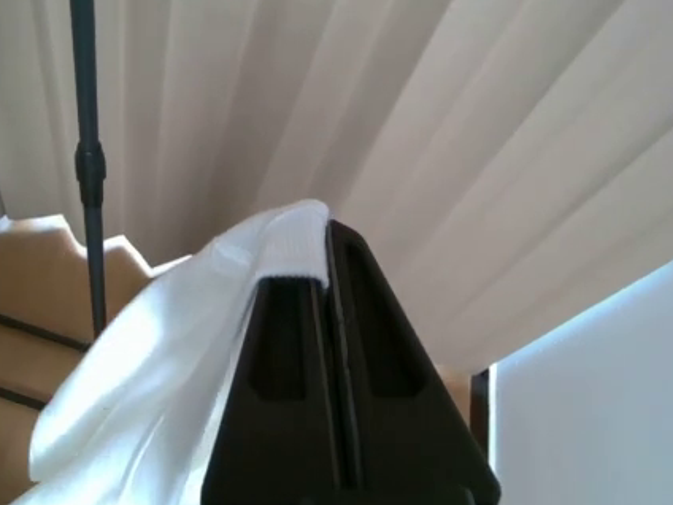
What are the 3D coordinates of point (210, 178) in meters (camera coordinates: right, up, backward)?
(-0.287, 0.167, -1.150)

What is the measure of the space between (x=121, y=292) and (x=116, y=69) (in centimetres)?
61.5

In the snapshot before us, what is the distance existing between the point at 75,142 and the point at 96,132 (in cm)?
61.3

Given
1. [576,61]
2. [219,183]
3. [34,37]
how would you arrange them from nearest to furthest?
[576,61] < [34,37] < [219,183]

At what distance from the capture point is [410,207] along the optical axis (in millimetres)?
1056

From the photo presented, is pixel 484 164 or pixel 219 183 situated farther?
pixel 219 183

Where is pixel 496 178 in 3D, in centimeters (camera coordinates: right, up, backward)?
(28.4, 13.3, -97.0)

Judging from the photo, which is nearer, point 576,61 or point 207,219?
point 576,61

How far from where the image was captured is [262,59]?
867mm

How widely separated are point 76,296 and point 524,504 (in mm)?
1191

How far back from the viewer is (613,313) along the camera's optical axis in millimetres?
1174

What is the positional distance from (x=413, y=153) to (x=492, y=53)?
22.0 centimetres

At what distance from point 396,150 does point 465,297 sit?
1.576 ft

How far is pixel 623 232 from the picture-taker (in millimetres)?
1038

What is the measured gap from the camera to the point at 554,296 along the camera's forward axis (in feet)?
4.001

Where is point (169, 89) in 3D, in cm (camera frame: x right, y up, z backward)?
(-30.2, 29.3, -90.3)

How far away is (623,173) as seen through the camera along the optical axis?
3.036ft

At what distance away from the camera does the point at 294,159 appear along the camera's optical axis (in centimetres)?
101.5

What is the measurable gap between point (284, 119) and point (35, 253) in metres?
0.847

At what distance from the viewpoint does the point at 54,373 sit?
1160 mm

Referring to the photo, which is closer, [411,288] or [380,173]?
[380,173]

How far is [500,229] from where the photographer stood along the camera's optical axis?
107.3 centimetres

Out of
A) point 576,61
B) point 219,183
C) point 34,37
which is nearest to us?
point 576,61
